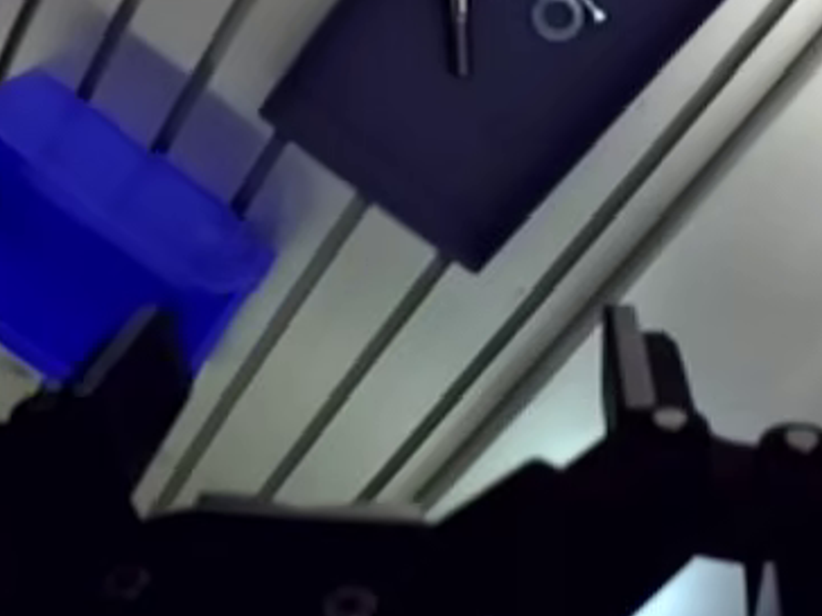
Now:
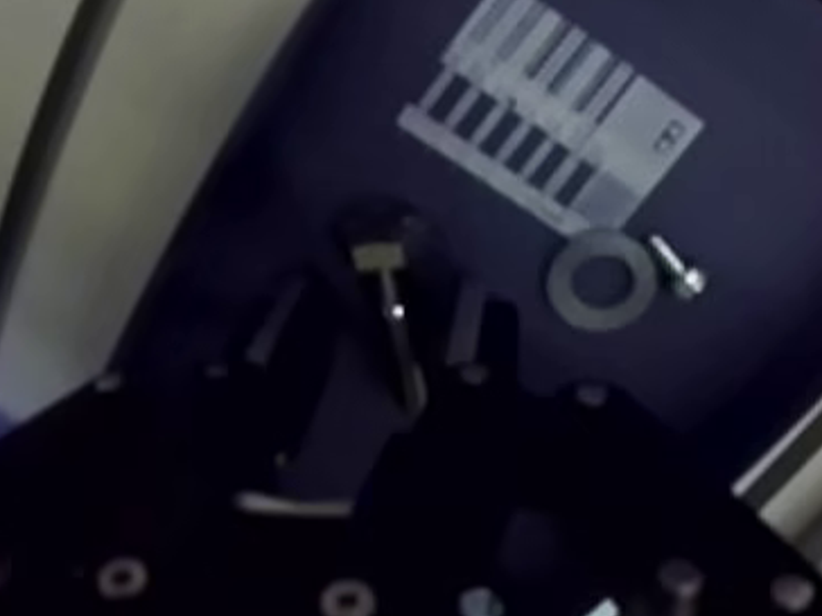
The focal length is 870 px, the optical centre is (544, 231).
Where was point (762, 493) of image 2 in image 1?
[646, 167]
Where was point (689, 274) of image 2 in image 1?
[598, 11]
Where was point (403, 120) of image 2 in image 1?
out of view
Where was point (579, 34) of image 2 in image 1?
out of view
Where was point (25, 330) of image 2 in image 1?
[249, 38]
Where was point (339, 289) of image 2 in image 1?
[431, 11]
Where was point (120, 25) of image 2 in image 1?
out of view
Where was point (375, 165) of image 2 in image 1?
out of view
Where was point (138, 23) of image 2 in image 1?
out of view
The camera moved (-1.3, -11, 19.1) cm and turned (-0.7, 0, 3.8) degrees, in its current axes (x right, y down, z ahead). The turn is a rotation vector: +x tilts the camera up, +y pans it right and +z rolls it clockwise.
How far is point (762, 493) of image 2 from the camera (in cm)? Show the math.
Match in image 1: (646, 167)
Lens distortion: too large to triangulate
Estimated depth ≈ 22.5 cm
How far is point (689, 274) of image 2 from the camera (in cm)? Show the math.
Match in image 1: (598, 11)
Lens distortion: small
With the camera's turn undone = (598, 11) rotated by (0.7, 0, -3.8) degrees = (583, -3)
Shift in y = -3 - 274 = -277 px
Pixels from centre = -3 - 231 = -234 px
Depth = (focal length × move down - pixels from centre × move ahead) / shift = (870 × (-11) - (-234) × 19.1) / (-277) = (-9570 - (-4469.4)) / (-277) = -5100.6 / (-277) = 18.4 cm
